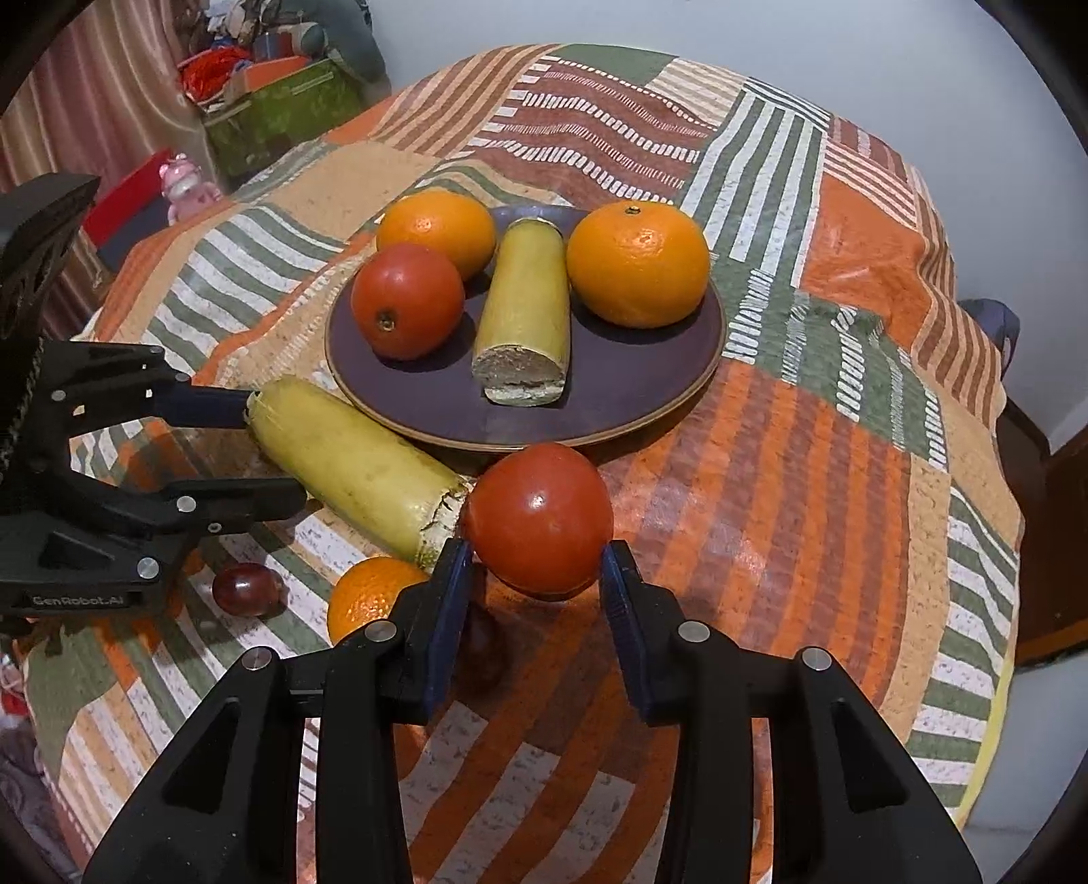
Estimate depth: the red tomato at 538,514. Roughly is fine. 11 centimeters.
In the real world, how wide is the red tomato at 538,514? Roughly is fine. 4 centimeters.
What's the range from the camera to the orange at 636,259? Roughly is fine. 15 centimeters.
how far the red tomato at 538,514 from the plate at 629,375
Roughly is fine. 8 centimeters.
